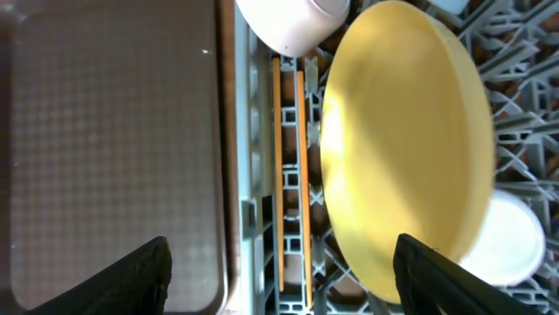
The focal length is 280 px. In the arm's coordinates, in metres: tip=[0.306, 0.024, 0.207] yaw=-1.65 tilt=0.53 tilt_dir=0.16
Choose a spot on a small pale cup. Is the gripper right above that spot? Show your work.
Small pale cup: at (512, 241)
Going straight down, the gripper lands at: (304, 207)
Offset right in the picture: about 0.127 m
Offset up in the picture: about -0.007 m
Picture right, in the arm's axes = (cos(yaw), sin(yaw)) = (cos(-1.65), sin(-1.65)) = (-0.079, -0.997)
Picture up, in the arm's axes = (-sin(yaw), cos(yaw)) = (0.997, -0.079)
Move = offset right * picture right + offset up * picture up = 0.127 * (-0.079, -0.997) + (-0.007) * (0.997, -0.079) = (-0.017, -0.126) m
New position = tip + move = (0.306, 0.024) + (-0.017, -0.126) = (0.289, -0.102) m
Distance to move = sqrt((-0.017)^2 + (-0.126)^2) = 0.127 m
Lined up (within 0.02 m)? 0.127 >= 0.02, so no
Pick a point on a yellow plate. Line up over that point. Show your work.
Yellow plate: at (402, 150)
Going straight down, the gripper lands at: (304, 207)
Offset right in the picture: about 0.071 m
Offset up in the picture: about 0.049 m
Picture right, in the arm's axes = (cos(yaw), sin(yaw)) = (cos(-1.65), sin(-1.65)) = (-0.079, -0.997)
Picture up, in the arm's axes = (-sin(yaw), cos(yaw)) = (0.997, -0.079)
Move = offset right * picture right + offset up * picture up = 0.071 * (-0.079, -0.997) + 0.049 * (0.997, -0.079) = (0.043, -0.075) m
New position = tip + move = (0.306, 0.024) + (0.043, -0.075) = (0.349, -0.051) m
Distance to move = sqrt(0.043^2 + (-0.075)^2) = 0.086 m
Already lined up (within 0.02 m)? 0.086 >= 0.02, so no
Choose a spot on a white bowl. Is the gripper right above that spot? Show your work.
White bowl: at (288, 21)
Going straight down, the gripper lands at: (304, 207)
Offset right in the picture: about -0.008 m
Offset up in the picture: about 0.152 m
Picture right, in the arm's axes = (cos(yaw), sin(yaw)) = (cos(-1.65), sin(-1.65)) = (-0.079, -0.997)
Picture up, in the arm's axes = (-sin(yaw), cos(yaw)) = (0.997, -0.079)
Move = offset right * picture right + offset up * picture up = -0.008 * (-0.079, -0.997) + 0.152 * (0.997, -0.079) = (0.152, -0.004) m
New position = tip + move = (0.306, 0.024) + (0.152, -0.004) = (0.458, 0.020) m
Distance to move = sqrt(0.152^2 + (-0.004)^2) = 0.152 m
Lined up (within 0.02 m)? 0.152 >= 0.02, so no
